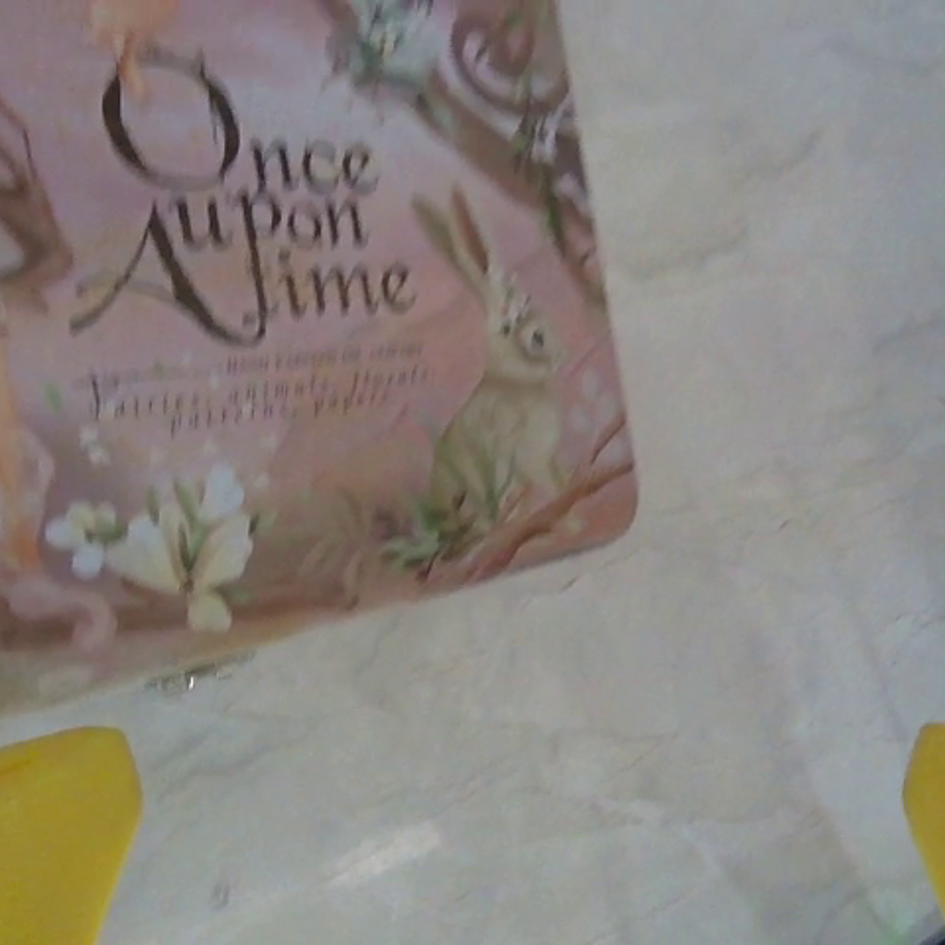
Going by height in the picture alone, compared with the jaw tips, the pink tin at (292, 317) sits higher.
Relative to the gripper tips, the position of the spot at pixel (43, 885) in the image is lower.
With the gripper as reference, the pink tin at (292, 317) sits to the left.
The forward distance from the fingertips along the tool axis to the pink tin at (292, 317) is 9.8 centimetres.
